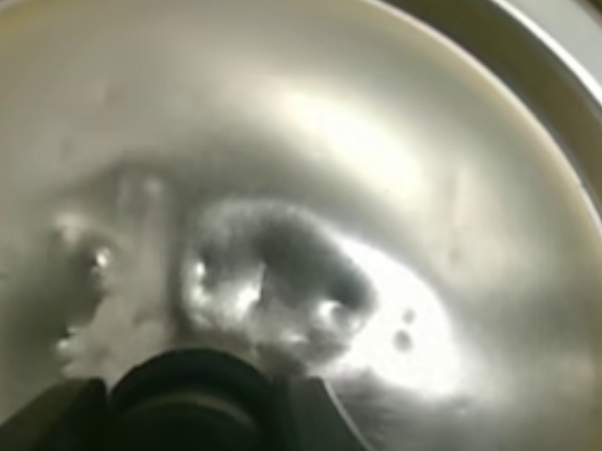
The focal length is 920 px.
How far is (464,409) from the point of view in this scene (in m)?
0.143

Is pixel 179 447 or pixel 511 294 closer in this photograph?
pixel 179 447

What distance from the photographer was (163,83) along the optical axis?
0.136 m

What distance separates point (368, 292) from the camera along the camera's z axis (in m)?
0.142

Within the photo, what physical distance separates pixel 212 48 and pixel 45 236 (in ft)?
0.125

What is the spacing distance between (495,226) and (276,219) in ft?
0.109

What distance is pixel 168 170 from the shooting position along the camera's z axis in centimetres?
13.8

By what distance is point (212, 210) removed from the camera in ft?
0.458

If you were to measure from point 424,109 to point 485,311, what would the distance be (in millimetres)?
33

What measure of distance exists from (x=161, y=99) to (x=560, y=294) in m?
0.068

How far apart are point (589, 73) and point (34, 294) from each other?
88 mm

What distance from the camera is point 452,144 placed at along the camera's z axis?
13.9 centimetres

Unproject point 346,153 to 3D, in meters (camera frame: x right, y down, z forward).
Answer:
(0.007, -0.011, 0.139)

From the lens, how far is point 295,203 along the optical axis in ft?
0.459

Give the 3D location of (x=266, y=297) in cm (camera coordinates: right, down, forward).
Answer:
(-0.5, 1.1, 14.1)

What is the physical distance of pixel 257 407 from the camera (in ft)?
0.385

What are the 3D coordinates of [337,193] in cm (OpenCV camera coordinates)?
(0.5, -0.5, 14.0)

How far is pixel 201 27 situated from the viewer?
135mm

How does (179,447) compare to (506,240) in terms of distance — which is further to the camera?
(506,240)

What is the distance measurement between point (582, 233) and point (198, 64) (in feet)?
0.209
